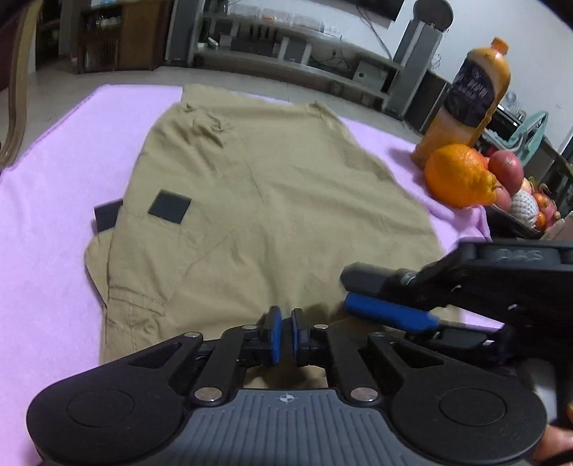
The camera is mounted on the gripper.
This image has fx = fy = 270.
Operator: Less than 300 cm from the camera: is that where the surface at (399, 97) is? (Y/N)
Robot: Y
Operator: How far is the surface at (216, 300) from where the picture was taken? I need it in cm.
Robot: 14.7 cm
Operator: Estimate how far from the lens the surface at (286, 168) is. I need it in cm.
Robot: 24.2 cm
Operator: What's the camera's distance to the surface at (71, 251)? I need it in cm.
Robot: 14.1 cm
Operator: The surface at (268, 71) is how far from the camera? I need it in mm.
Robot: 1807 mm
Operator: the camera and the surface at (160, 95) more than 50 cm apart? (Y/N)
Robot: N
